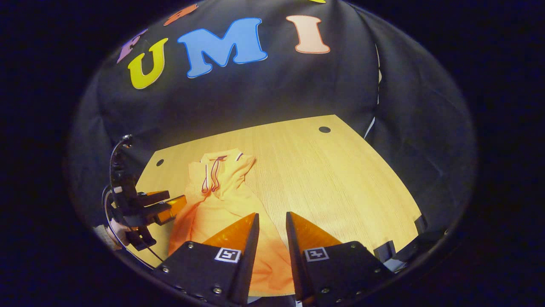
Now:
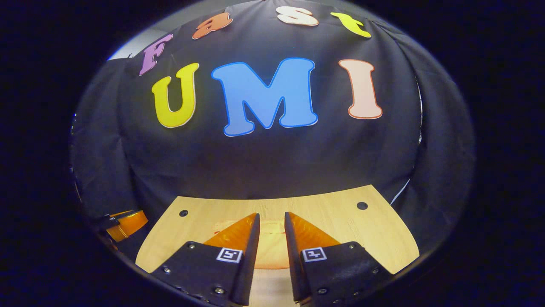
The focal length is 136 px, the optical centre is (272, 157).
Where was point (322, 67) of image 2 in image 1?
[269, 22]
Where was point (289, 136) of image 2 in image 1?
[243, 70]
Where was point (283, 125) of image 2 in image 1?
[237, 62]
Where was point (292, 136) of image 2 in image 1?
[246, 70]
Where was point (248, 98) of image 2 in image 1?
[206, 48]
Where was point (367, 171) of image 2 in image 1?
[327, 101]
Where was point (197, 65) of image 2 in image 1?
[166, 39]
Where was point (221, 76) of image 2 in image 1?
[184, 40]
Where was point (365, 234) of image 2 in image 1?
[330, 150]
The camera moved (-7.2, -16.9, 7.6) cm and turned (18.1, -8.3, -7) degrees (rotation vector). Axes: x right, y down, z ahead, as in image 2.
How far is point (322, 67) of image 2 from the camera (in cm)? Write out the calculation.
Match in image 1: (269, 22)
Lens distortion: too large to triangulate
Estimated depth ≈ 38.4 cm
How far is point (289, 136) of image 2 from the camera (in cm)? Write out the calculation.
Match in image 1: (243, 70)
Lens distortion: too large to triangulate
Estimated depth ≈ 50.8 cm
